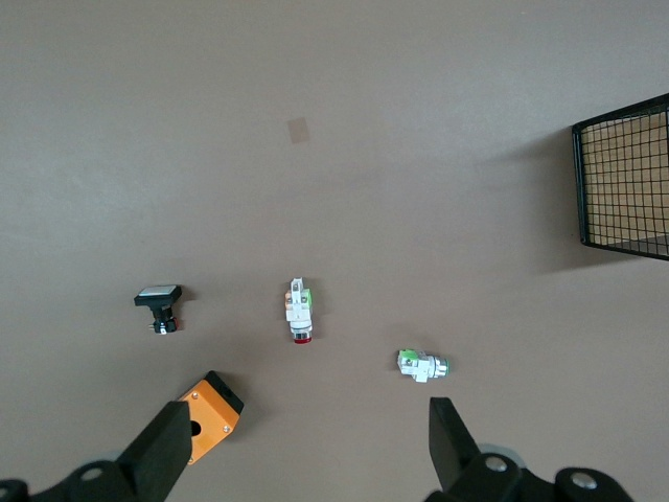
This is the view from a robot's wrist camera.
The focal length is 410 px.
* **camera-to-spot at column 421, row 73 distance (cm):** 51
* **depth of the spot at column 346, row 60 (cm):** 50
* **the spot at column 247, row 388 distance to camera (cm):** 57
* **estimated 3D distance, the spot at column 346, row 60 to the spot at column 490, row 334 (cm):** 41
